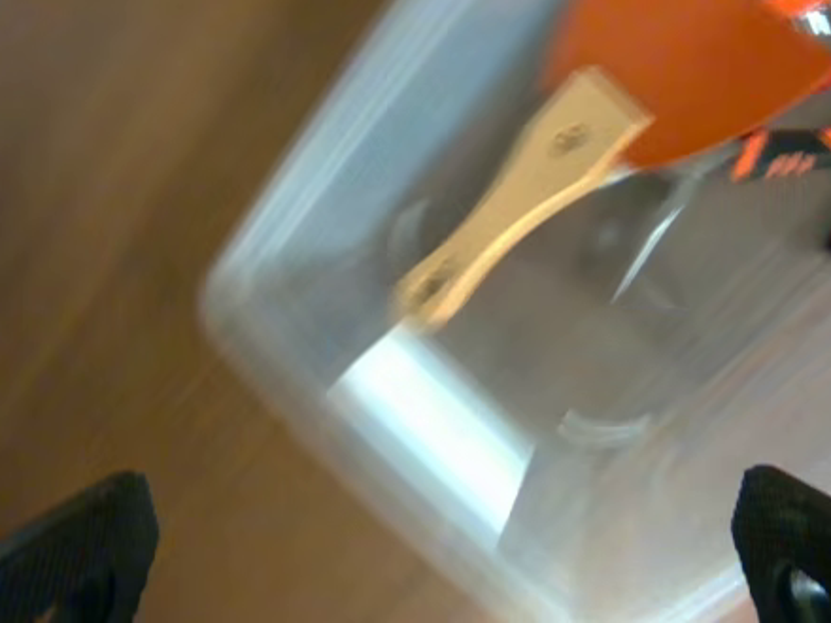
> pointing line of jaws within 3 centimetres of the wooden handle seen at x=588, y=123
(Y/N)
N.
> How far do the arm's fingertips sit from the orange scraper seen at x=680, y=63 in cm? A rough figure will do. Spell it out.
Twenty centimetres.
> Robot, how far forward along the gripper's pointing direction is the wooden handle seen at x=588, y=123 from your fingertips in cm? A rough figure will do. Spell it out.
Seventeen centimetres.
